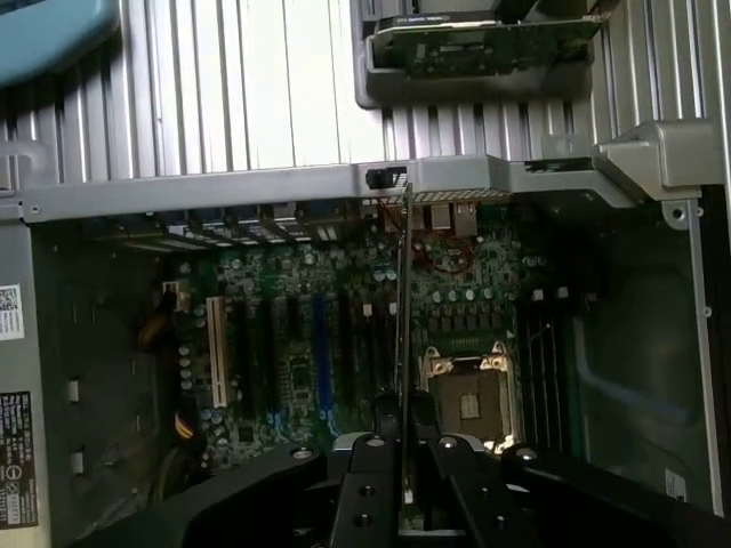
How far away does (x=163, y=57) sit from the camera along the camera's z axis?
382 mm

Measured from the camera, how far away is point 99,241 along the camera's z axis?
0.262 m

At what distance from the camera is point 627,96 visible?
0.396 meters

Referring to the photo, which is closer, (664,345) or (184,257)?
(664,345)

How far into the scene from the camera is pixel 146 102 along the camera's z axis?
380 millimetres

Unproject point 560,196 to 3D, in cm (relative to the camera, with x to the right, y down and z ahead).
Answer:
(11.8, -5.0, 27.1)

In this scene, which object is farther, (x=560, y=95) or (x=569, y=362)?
(x=560, y=95)

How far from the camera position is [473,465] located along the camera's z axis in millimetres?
99

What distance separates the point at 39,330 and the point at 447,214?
0.871 feet

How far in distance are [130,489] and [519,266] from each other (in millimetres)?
327

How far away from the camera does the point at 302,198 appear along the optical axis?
8.51 inches

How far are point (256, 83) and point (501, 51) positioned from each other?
20.3 centimetres

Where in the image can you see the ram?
(404, 297)

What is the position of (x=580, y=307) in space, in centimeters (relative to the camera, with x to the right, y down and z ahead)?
(17.3, 2.3, 35.9)

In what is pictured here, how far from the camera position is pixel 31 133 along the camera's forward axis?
0.376 metres

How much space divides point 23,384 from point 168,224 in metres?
0.105

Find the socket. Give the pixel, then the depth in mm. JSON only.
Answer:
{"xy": [471, 404], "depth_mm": 367}

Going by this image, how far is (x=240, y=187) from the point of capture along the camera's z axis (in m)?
0.214

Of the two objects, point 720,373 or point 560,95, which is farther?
point 560,95
